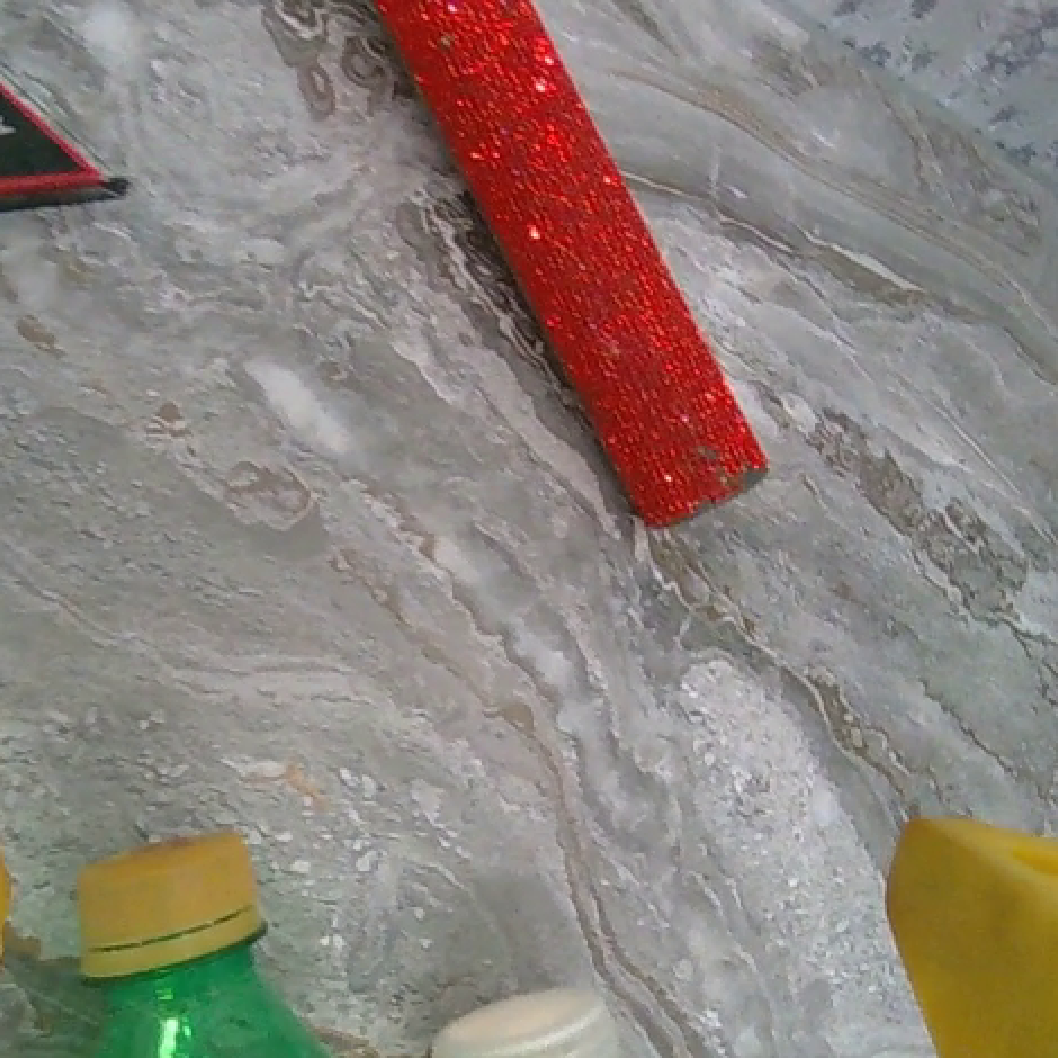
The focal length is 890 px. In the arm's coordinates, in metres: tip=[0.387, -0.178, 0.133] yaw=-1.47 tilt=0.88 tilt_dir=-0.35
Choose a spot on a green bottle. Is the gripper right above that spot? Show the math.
Green bottle: at (172, 924)
Spot straight below the gripper: (244, 858)
Offset right in the picture ≈ -0.012 m
Offset up in the picture ≈ -0.010 m
Picture right, in the arm's axes = (cos(yaw), sin(yaw)) = (cos(-1.47), sin(-1.47)) = (0.101, -0.995)
Picture up, in the arm's axes = (-sin(yaw), cos(yaw)) = (0.995, 0.101)
Move = offset right × picture right + offset up × picture up = -0.012 × (0.101, -0.995) + (-0.010) × (0.995, 0.101) = (-0.011, 0.011) m
Target = tip + move = (0.387, -0.178) + (-0.011, 0.011) = (0.376, -0.167) m
Distance to move = √((-0.011)² + 0.011²) = 0.016 m
Lined up (within 0.02 m)? 0.016 < 0.02, so yes
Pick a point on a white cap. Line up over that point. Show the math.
White cap: at (550, 1034)
Spot straight below the gripper: (244, 858)
Offset right in the picture ≈ 0.067 m
Offset up in the picture ≈ -0.034 m
Picture right, in the arm's axes = (cos(yaw), sin(yaw)) = (cos(-1.47), sin(-1.47)) = (0.101, -0.995)
Picture up, in the arm's axes = (-sin(yaw), cos(yaw)) = (0.995, 0.101)
Move = offset right × picture right + offset up × picture up = 0.067 × (0.101, -0.995) + (-0.034) × (0.995, 0.101) = (-0.027, -0.070) m
Target = tip + move = (0.387, -0.178) + (-0.027, -0.070) = (0.360, -0.248) m
Distance to move = √((-0.027)² + (-0.070)²) = 0.075 m
Lined up before the move (within 0.02 m)? 0.075 ≥ 0.02, so no
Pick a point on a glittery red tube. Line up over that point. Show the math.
Glittery red tube: at (536, 163)
Spot straight below the gripper: (244, 858)
Offset right in the picture ≈ 0.068 m
Offset up in the picture ≈ 0.179 m
Picture right, in the arm's axes = (cos(yaw), sin(yaw)) = (cos(-1.47), sin(-1.47)) = (0.101, -0.995)
Picture up, in the arm's axes = (-sin(yaw), cos(yaw)) = (0.995, 0.101)
Move = offset right × picture right + offset up × picture up = 0.068 × (0.101, -0.995) + 0.179 × (0.995, 0.101) = (0.185, -0.050) m
Target = tip + move = (0.387, -0.178) + (0.185, -0.050) = (0.572, -0.228) m
Distance to move = √(0.185² + (-0.050)²) = 0.192 m
Lined up before the move (within 0.02 m)? 0.192 ≥ 0.02, so no
